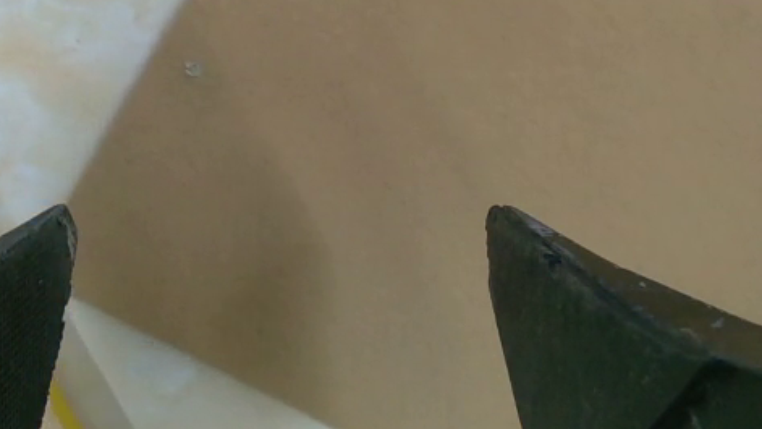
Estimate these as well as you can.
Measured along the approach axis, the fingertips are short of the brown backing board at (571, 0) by 11.6 centimetres.
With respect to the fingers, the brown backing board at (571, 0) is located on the right.
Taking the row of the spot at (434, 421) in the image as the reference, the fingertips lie above it.
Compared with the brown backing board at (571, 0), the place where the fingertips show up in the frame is lower.
